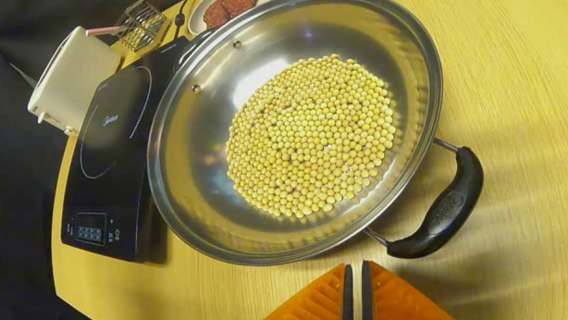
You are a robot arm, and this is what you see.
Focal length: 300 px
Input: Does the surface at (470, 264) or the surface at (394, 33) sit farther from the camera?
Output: The surface at (394, 33).
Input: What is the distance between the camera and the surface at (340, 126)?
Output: Approx. 24.4 centimeters.
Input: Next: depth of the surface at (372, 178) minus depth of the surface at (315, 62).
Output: Approx. -6.6 centimeters.
